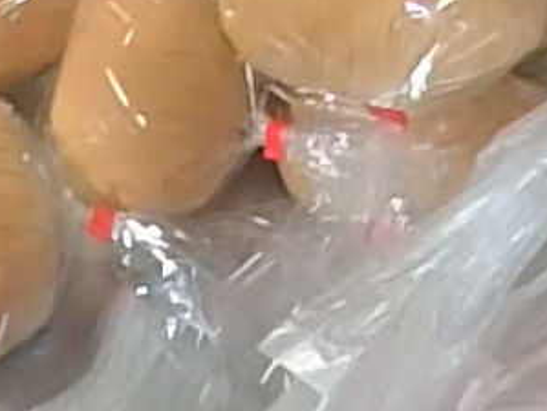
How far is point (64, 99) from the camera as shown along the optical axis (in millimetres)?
505

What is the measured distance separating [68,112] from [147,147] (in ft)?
0.15

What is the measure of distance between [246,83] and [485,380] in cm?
23.6

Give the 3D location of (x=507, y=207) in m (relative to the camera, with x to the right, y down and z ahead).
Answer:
(0.056, 0.000, 0.276)

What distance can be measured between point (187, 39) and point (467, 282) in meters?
0.23

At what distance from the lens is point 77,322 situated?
507 millimetres

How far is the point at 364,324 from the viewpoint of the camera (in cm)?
27.7

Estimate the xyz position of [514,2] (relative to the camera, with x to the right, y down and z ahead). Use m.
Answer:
(0.093, -0.078, 0.446)

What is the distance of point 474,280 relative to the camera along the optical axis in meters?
0.28

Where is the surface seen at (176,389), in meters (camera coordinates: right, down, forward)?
(-0.042, 0.080, 0.492)

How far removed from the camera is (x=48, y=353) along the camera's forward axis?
499 millimetres

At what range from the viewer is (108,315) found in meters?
0.51

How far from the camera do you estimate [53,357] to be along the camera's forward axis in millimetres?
499

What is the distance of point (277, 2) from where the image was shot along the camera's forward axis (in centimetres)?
44.4

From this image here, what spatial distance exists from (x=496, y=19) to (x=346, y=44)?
0.06 meters

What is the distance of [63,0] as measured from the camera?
1.681 ft

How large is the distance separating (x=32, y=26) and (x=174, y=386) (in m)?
0.17

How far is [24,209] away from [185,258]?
7.0 centimetres
